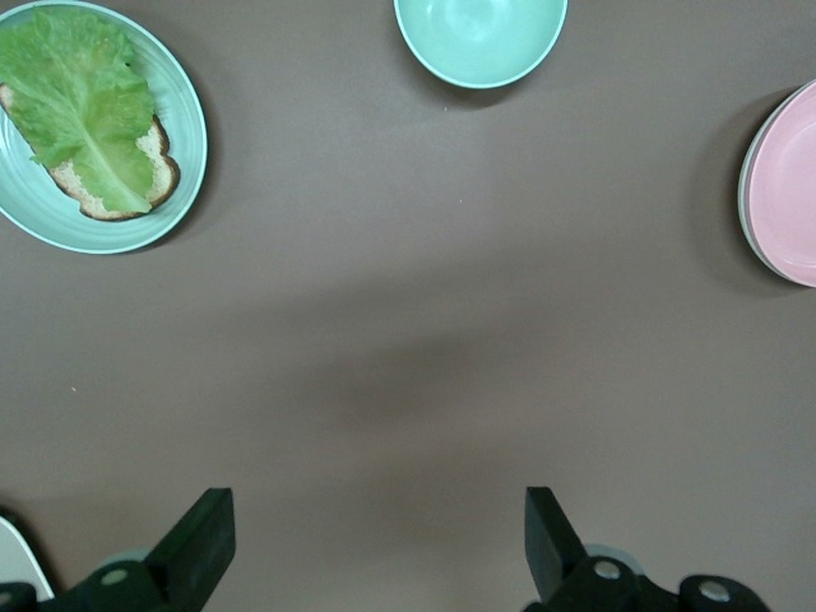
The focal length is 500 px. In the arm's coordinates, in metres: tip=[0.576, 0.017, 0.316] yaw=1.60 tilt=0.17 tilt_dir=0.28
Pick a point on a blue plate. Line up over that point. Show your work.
Blue plate: pixel (474, 43)
Where the gripper would land: (386, 293)
Offset right in the image ~ 0.082 m
Offset up in the image ~ 0.215 m
Image right, in the arm's axes = (cos(yaw), sin(yaw)) = (cos(1.60), sin(1.60)) = (-0.029, 1.000)
Image up, in the arm's axes = (-sin(yaw), cos(yaw)) = (-1.000, -0.029)
Move = offset right * image right + offset up * image up = 0.082 * (-0.029, 1.000) + 0.215 * (-1.000, -0.029) = (-0.217, 0.076) m
New position = tip + move = (0.576, 0.017) + (-0.217, 0.076) = (0.359, 0.093) m
Length of the move = sqrt((-0.217)**2 + 0.076**2) = 0.230 m
Lined up to begin with (within 0.02 m)? 0.230 >= 0.02, so no
